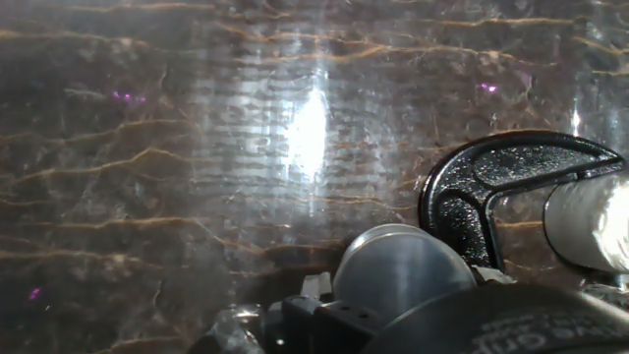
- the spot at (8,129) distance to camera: 11.8 inches
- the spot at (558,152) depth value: 12.0 inches
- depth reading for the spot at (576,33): 12.8 inches
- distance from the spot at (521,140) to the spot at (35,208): 13.0 inches
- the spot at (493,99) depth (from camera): 12.6 inches
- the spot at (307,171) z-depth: 12.3 inches
